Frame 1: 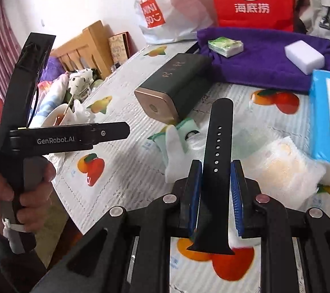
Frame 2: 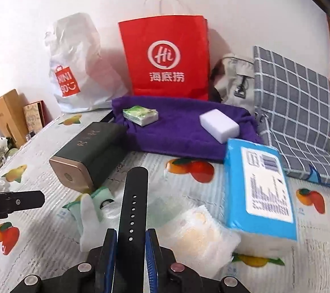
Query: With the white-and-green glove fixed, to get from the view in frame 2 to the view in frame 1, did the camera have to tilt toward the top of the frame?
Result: No.
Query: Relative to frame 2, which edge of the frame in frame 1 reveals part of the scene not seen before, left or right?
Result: Left.
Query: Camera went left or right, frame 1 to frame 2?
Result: Right.
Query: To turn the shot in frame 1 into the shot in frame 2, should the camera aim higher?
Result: Yes.
